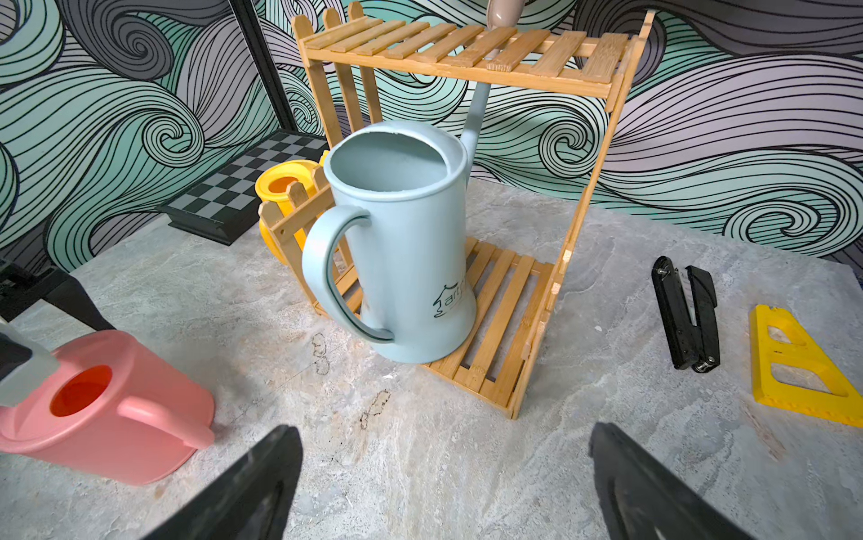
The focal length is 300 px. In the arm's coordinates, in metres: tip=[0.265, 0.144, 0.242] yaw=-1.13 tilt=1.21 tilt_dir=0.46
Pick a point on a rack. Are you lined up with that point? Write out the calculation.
Rack: pixel (370, 43)
Where the gripper would land if lowered straight down: (453, 523)
Error right in the image ≈ -0.066 m
Error up in the image ≈ 0.299 m
Image right, in the arm's axes = (cos(yaw), sin(yaw)) = (cos(-1.13), sin(-1.13)) = (0.427, -0.904)
Image up, in the arm's axes = (-sin(yaw), cos(yaw)) = (0.904, 0.427)
Move = error right × image right + error up × image up = -0.066 × (0.427, -0.904) + 0.299 × (0.904, 0.427) = (0.242, 0.187) m
Goal = tip + move = (0.265, 0.144) + (0.242, 0.187) = (0.507, 0.331) m
Distance to move = √(0.242² + 0.187²) = 0.306 m
Lined up (within 0.02 m)? 0.306 ≥ 0.02, so no
